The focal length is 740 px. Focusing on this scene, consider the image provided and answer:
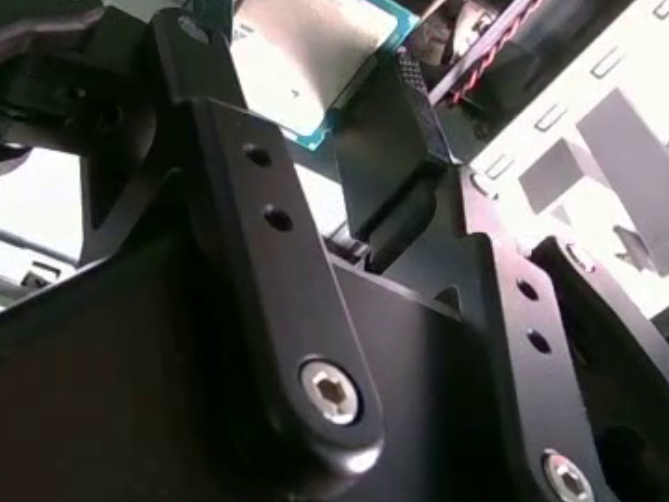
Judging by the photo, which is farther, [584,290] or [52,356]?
[584,290]

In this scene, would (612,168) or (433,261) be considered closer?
(433,261)

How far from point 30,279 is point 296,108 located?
147 millimetres

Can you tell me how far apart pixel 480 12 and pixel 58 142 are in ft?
0.598

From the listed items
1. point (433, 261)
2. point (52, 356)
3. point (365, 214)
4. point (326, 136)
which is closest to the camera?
point (52, 356)

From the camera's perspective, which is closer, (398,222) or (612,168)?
(398,222)

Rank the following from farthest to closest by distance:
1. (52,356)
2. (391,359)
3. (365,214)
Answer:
(365,214), (391,359), (52,356)

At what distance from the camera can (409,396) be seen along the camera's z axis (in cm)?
8.6

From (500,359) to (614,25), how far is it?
14.7cm

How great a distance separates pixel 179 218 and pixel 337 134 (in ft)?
0.257

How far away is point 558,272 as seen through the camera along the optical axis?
0.424ft

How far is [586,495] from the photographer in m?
0.081

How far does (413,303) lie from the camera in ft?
0.326

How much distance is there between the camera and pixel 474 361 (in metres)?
0.095

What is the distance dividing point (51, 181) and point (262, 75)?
120 millimetres

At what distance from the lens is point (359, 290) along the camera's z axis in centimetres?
9.4

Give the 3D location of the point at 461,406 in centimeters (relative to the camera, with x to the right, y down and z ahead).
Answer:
(1.4, 1.8, 9.0)

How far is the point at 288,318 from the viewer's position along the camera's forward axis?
7.3 centimetres

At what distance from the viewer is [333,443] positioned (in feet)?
0.216

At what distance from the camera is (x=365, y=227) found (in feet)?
0.466

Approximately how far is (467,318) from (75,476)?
5.9cm

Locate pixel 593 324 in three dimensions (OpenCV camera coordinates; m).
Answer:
(0.041, 0.011, 0.124)

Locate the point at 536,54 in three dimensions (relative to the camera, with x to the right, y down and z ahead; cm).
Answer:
(6.0, -5.9, 22.3)
